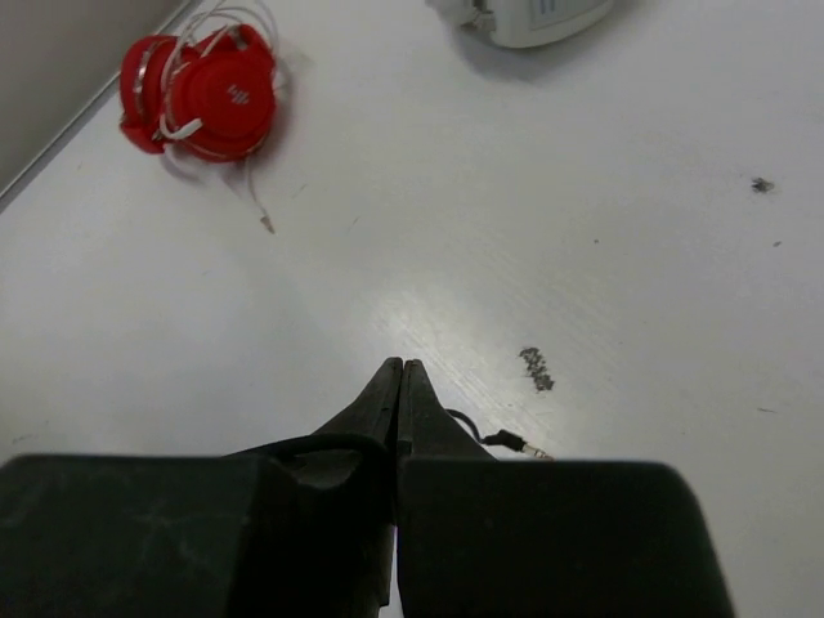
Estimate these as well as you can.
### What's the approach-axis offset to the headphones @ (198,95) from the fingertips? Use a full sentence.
To be level with the headphones @ (198,95), the gripper must still advance 287 millimeters.

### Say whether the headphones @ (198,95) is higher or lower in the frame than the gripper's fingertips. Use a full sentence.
In the frame, the headphones @ (198,95) appears higher than the gripper's fingertips.

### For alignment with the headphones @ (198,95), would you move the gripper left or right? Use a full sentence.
To center on the headphones @ (198,95), the arm must translate left.

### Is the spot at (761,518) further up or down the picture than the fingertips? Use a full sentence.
In the picture, the spot at (761,518) appears further down.

